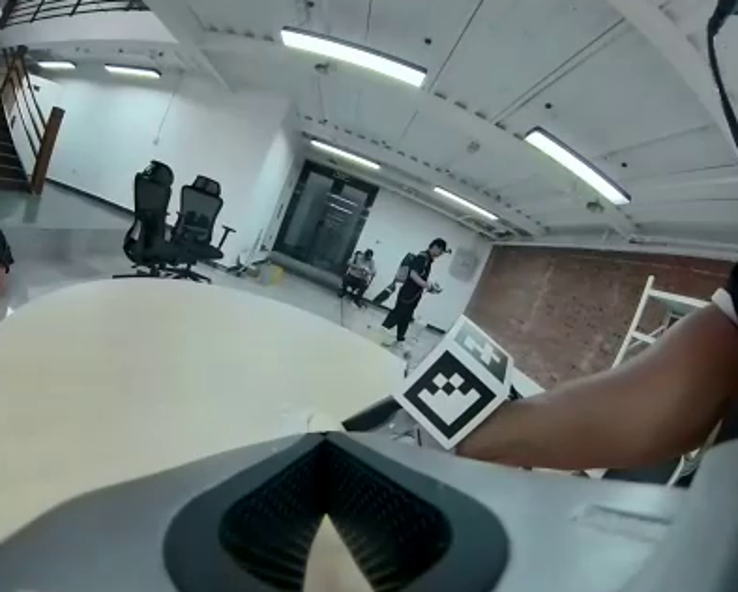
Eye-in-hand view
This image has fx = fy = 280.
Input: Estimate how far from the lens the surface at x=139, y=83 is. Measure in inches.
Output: 117.0 in
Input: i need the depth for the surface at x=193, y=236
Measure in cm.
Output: 267.5 cm
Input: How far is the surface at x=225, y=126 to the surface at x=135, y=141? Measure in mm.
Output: 1566 mm
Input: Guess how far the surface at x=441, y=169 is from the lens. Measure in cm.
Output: 453.4 cm
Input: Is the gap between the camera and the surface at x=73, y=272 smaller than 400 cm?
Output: yep
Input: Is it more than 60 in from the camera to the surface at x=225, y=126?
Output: yep
